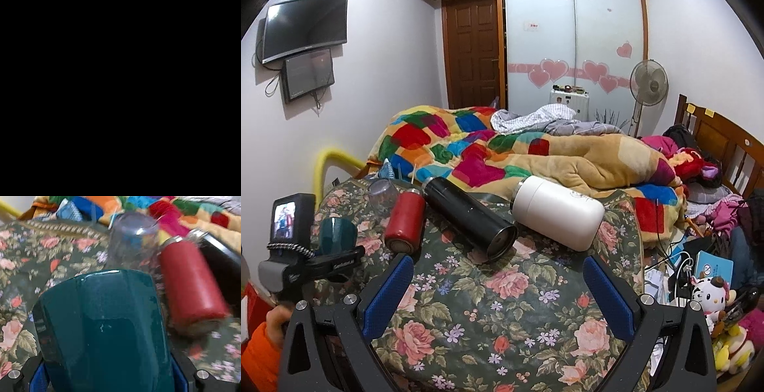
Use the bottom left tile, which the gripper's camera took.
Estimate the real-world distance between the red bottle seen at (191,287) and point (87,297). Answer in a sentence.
Measured in 3D, the distance from the red bottle seen at (191,287) to point (87,297) is 12.3 centimetres.
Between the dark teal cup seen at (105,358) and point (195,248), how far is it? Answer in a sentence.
Going straight from point (195,248) to the dark teal cup seen at (105,358) covers 18.4 centimetres.
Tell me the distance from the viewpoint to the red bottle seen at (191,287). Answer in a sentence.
The distance between the lens and the red bottle seen at (191,287) is 16.1 centimetres.
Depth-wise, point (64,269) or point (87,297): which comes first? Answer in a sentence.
Measured from the camera, the closer of point (64,269) and point (87,297) is point (87,297).
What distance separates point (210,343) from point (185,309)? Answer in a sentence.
Point (185,309) lies at a distance from point (210,343) of about 7.2 centimetres.
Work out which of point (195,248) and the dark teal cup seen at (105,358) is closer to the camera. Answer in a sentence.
Between point (195,248) and the dark teal cup seen at (105,358), the lens is nearest to the dark teal cup seen at (105,358).
